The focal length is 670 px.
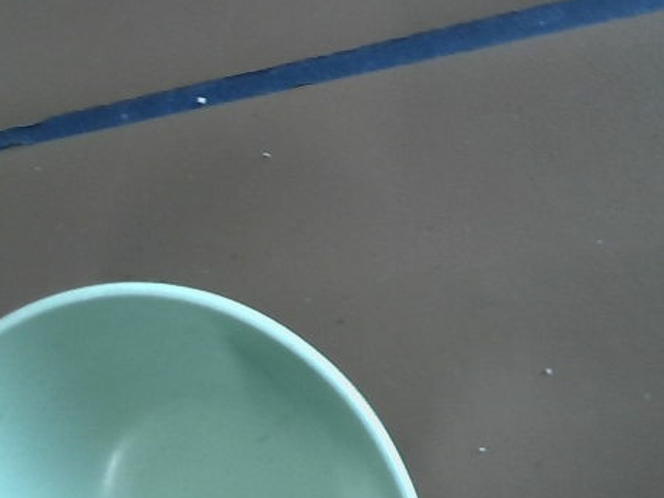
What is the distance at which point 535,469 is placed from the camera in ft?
0.732

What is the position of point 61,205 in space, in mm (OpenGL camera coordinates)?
(-113, 19, -284)

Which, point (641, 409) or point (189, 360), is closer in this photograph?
point (189, 360)

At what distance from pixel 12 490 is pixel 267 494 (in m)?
0.068

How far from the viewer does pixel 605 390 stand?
0.215 metres

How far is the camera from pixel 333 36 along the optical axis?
0.244 metres

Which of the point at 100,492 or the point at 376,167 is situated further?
the point at 376,167

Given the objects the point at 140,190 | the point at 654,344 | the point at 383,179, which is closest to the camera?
the point at 654,344

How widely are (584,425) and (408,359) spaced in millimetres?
62

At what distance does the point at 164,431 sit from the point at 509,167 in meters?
0.137

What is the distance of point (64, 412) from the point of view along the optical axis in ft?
0.610

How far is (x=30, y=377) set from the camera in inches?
6.96

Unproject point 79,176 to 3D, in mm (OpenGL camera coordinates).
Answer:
(-104, 30, -280)

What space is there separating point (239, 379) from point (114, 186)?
0.404ft

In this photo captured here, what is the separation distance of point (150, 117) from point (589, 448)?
0.667ft

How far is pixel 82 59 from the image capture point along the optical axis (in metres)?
0.279

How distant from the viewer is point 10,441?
182 millimetres

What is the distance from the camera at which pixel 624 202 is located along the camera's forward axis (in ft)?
0.696

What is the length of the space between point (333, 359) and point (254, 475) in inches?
2.35

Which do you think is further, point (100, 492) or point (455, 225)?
point (455, 225)

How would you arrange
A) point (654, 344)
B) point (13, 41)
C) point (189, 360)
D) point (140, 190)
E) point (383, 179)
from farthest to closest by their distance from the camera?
1. point (13, 41)
2. point (140, 190)
3. point (383, 179)
4. point (654, 344)
5. point (189, 360)

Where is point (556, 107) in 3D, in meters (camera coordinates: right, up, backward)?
(0.076, 0.048, -0.218)

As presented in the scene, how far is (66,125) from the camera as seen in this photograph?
0.282m
